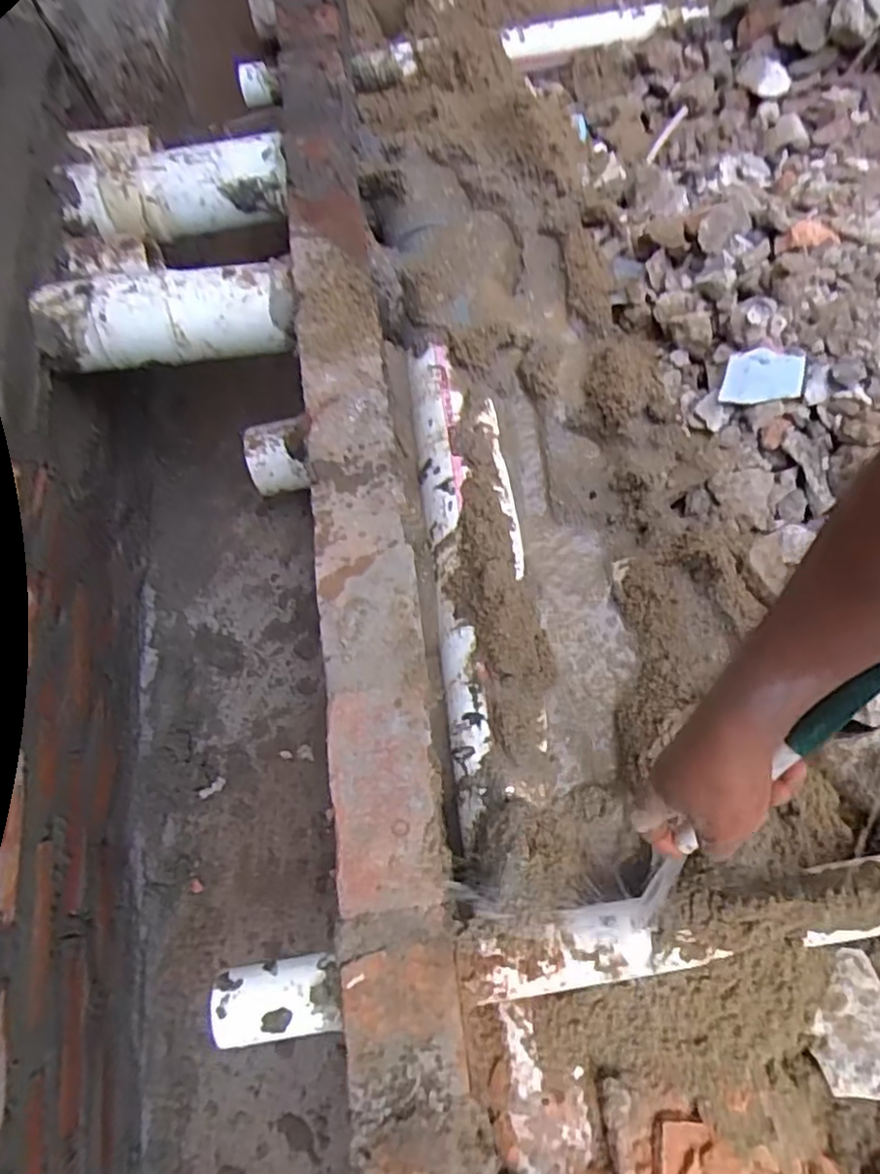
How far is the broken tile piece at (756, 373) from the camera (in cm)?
71.3
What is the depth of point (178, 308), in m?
0.83
